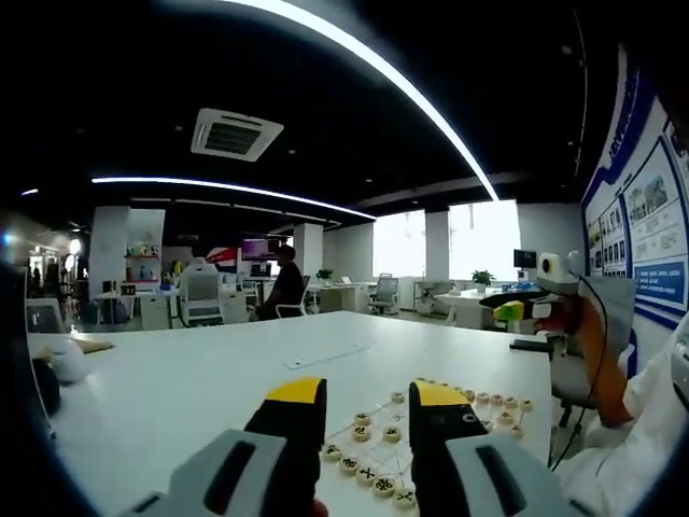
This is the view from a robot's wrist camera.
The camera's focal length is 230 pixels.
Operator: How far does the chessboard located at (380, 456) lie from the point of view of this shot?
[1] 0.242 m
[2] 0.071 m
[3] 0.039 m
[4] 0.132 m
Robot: 1
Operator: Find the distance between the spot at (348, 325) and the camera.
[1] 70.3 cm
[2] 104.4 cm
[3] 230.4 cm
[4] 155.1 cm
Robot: 2
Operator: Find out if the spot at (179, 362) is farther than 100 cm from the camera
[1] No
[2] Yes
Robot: 1
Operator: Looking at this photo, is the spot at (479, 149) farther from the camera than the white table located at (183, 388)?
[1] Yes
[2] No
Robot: 1
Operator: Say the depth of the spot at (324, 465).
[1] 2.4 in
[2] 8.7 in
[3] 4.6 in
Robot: 2
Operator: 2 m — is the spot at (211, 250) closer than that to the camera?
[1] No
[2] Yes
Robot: 1
